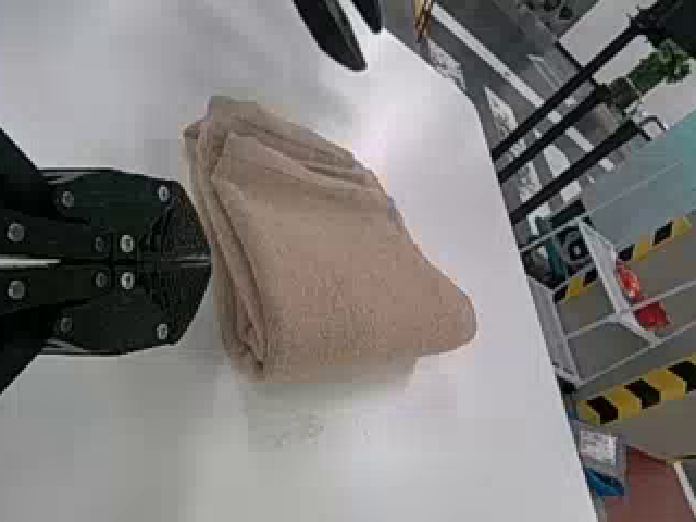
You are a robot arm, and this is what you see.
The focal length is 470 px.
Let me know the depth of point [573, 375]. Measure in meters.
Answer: 2.096
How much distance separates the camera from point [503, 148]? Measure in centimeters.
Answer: 215.8
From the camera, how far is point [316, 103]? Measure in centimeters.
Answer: 50.9
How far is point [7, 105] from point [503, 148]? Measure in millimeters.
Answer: 2136
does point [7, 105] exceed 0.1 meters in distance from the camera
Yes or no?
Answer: yes
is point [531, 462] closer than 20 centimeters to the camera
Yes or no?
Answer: no
